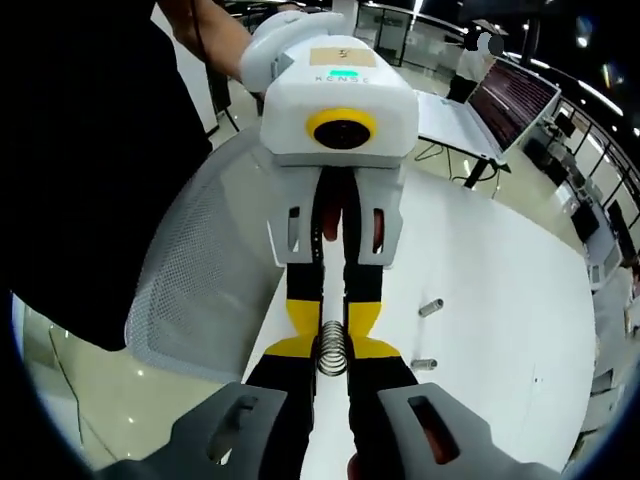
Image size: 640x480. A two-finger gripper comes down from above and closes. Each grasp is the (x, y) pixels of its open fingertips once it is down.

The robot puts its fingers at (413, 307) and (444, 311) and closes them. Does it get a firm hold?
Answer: Yes

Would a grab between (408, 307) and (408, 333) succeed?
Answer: No

